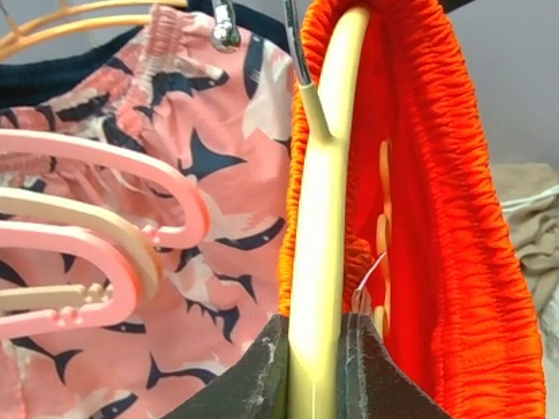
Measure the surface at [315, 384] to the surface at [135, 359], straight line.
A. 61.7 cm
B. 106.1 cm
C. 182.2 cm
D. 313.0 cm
A.
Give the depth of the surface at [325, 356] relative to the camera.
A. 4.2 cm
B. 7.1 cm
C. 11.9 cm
C.
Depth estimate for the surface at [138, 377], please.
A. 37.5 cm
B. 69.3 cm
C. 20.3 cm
B.
